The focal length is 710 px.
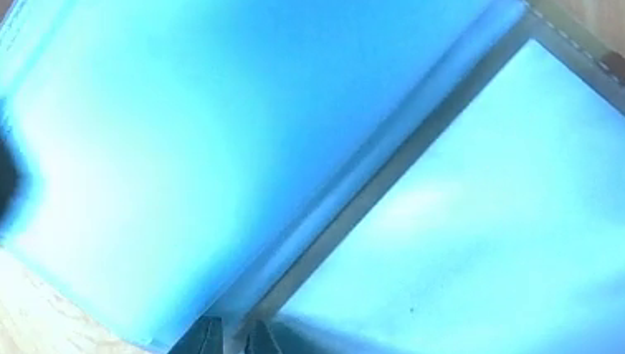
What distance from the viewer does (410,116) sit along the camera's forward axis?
0.130 meters

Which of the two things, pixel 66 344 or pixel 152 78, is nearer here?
pixel 152 78

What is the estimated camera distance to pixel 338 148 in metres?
0.131

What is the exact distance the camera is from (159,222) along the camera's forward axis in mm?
133

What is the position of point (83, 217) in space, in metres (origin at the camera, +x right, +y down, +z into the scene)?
(-0.044, 0.008, 0.134)

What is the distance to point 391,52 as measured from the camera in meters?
0.127

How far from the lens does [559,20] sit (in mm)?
129

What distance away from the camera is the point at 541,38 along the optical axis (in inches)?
4.97

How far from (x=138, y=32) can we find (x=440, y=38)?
0.174ft

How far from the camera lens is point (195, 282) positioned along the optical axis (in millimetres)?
137

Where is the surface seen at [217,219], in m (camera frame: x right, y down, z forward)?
(-0.018, 0.008, 0.133)

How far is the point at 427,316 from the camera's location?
0.422 feet

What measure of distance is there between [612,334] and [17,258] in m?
0.120

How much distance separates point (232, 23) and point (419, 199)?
1.78 inches

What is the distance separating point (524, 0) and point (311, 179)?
0.157 feet

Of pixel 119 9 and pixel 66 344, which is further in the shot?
pixel 66 344

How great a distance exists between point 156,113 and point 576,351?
0.274 ft

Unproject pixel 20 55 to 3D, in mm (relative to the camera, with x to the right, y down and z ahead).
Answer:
(-55, -23, 131)

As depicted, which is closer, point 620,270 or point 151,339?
point 620,270

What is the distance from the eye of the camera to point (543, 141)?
4.88 inches
